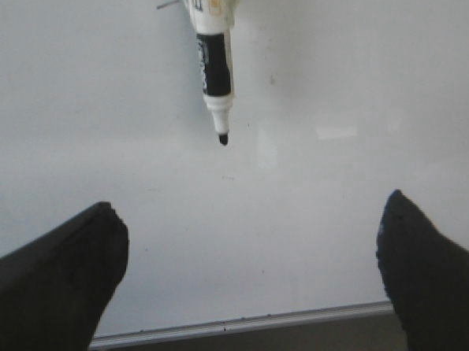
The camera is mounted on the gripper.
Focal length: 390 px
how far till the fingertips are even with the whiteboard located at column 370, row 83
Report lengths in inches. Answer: 4.3 in
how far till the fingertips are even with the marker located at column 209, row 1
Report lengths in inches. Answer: 2.6 in
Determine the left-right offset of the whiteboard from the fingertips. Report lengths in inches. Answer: 2.6 in to the right
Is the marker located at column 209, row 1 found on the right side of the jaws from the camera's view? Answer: No
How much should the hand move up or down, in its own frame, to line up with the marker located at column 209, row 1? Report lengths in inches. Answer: 2.8 in up
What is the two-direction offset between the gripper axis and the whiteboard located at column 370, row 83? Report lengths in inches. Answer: 2.6 in to the right and 1.2 in up
